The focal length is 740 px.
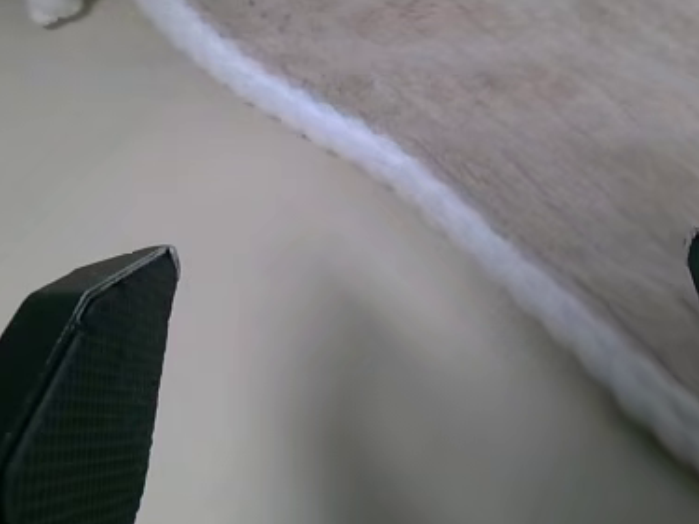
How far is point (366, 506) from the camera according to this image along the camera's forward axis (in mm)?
136

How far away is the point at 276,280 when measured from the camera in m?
0.161

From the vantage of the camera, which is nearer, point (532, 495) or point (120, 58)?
point (532, 495)

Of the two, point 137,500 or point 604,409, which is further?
point 604,409

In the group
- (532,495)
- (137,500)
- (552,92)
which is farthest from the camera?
(552,92)

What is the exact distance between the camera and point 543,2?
0.680ft

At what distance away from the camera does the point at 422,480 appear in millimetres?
139

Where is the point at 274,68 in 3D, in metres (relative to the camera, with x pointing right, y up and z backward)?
(-0.020, 0.052, -0.194)

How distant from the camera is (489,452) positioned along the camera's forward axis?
141mm

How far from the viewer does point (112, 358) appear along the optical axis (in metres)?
0.079

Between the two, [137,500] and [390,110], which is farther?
[390,110]

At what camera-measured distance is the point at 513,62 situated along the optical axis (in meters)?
0.194

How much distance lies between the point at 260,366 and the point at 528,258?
0.204 ft

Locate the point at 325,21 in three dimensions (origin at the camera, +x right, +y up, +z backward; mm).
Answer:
(-7, 68, -204)

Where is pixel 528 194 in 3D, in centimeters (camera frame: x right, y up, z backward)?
(4.2, 1.6, -17.0)

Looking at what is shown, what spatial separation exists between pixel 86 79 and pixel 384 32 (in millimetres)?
81

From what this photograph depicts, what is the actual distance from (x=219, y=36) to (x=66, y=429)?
0.155 m

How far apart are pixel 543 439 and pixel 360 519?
0.123ft

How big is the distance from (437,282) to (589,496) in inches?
2.04

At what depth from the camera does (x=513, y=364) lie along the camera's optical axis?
5.88 inches

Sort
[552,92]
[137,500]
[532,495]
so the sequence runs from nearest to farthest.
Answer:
[137,500]
[532,495]
[552,92]

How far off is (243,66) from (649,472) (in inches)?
5.36

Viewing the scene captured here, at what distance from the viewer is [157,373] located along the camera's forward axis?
0.312 feet
